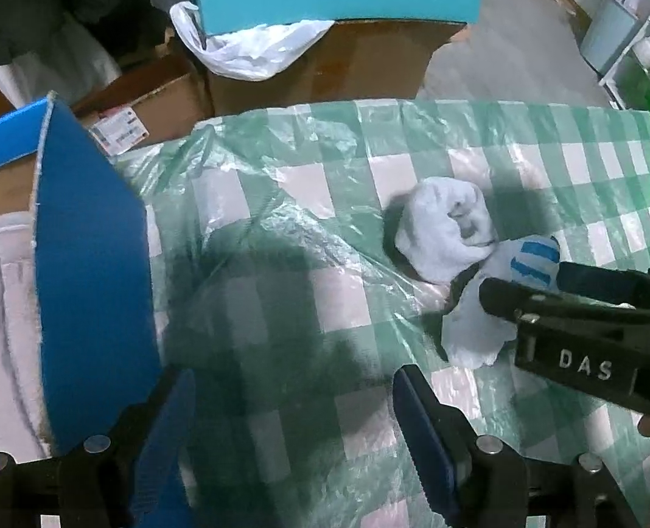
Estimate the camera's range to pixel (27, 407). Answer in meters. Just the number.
0.099
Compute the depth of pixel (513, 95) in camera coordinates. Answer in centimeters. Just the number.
78.8
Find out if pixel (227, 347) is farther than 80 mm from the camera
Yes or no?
Yes
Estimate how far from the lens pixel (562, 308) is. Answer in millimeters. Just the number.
117
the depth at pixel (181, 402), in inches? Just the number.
3.8
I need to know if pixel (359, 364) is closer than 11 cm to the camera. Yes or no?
No
